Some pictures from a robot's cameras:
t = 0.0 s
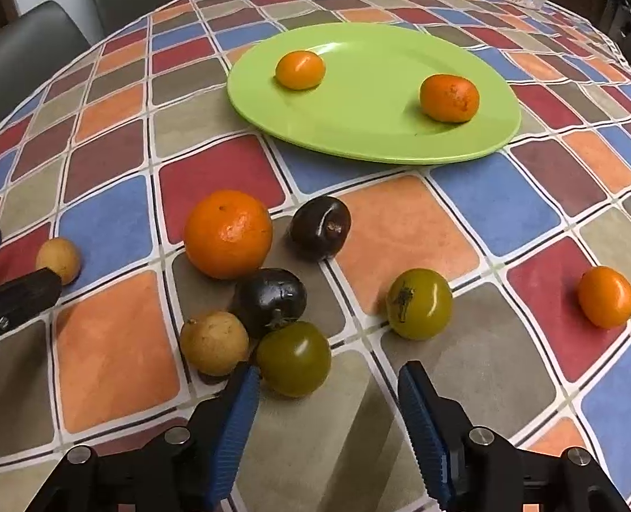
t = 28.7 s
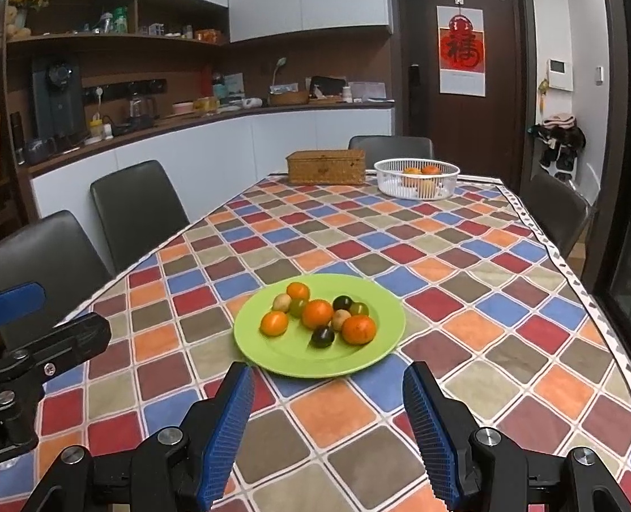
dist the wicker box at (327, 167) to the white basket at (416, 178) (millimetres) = 328
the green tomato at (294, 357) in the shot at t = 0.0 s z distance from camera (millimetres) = 117
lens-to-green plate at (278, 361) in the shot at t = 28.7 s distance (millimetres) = 381
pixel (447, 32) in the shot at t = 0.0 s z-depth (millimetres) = 343
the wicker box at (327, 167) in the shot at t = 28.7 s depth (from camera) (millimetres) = 1109
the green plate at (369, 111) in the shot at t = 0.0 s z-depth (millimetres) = 224
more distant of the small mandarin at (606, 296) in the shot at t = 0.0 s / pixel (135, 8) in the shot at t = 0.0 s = pixel (135, 8) in the shot at t = 0.0 s
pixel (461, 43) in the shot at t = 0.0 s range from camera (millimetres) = 322
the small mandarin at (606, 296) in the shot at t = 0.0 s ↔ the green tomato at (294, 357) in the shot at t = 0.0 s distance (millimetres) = 150
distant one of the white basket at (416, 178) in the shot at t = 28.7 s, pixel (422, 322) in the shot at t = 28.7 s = white basket at (416, 178) in the shot at t = 28.7 s
